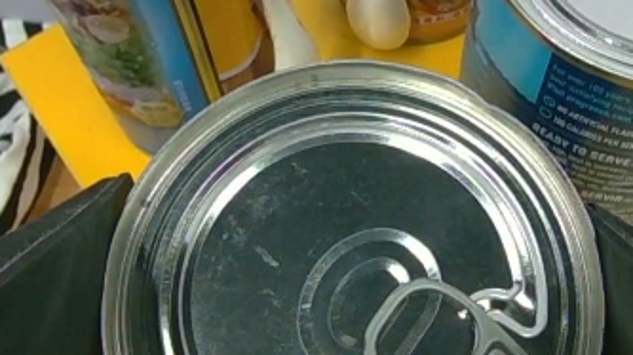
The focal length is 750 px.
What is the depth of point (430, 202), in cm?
12.2
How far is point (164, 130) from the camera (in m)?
0.242
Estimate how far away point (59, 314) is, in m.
0.105
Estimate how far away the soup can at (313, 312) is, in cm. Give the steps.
Physical size ≈ 7.8 cm
Edges: (103, 312), (601, 312)
Size in the image = 601 − 103 = 498 px
Distance from the camera = focal length × physical size ÷ size in the image = 750 × 7.8 ÷ 498 = 11.7 cm
